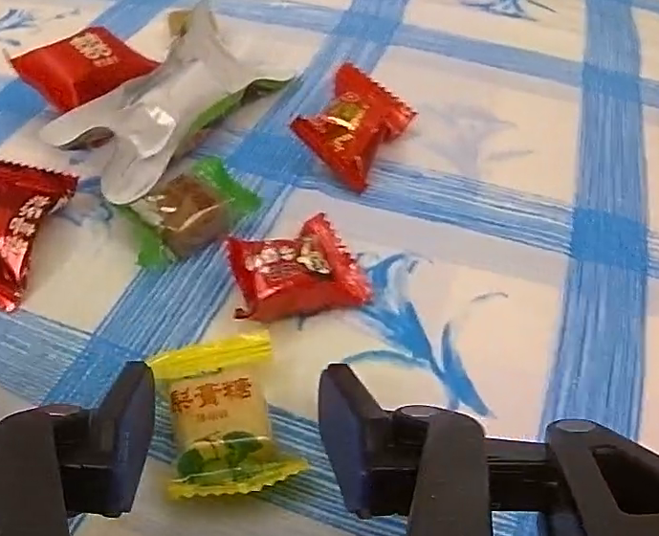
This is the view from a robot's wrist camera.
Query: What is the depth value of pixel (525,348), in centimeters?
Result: 19.2 centimetres.
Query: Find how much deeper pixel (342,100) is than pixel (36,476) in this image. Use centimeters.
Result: 16.7 centimetres.
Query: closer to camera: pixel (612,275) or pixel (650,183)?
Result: Pixel (612,275).
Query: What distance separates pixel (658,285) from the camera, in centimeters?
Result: 21.1 centimetres.
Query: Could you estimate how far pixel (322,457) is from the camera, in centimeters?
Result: 16.3 centimetres.
